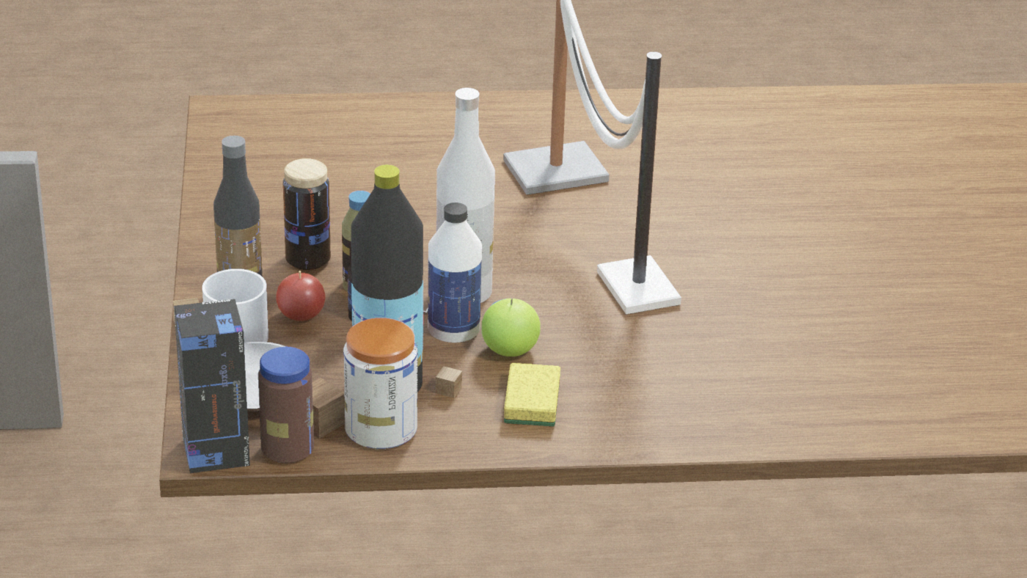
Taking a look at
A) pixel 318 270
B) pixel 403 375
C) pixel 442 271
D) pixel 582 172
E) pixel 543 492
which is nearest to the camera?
pixel 403 375

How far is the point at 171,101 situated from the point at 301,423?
2719mm

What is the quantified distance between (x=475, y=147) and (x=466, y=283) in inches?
6.91

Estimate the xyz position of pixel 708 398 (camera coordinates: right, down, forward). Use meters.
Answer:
(0.247, 0.139, 2.899)

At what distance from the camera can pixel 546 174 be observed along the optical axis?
3.321m

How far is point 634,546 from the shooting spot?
4.037 metres

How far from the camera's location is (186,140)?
11.176 feet

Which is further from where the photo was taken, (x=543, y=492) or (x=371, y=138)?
(x=543, y=492)

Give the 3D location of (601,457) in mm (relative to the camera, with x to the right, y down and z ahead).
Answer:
(107, 205, 2792)

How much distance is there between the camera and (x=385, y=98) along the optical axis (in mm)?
3529

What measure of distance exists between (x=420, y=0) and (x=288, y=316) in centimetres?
290.5

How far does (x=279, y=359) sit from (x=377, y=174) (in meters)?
0.249

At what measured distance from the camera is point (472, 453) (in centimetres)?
279.1

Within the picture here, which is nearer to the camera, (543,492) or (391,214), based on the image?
(391,214)

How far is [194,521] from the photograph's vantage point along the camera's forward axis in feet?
13.322

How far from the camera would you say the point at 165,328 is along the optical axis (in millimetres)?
4560

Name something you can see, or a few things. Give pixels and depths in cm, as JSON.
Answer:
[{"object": "jar", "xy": [306, 214], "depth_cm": 306.6}]

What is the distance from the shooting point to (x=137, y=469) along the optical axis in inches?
164.64
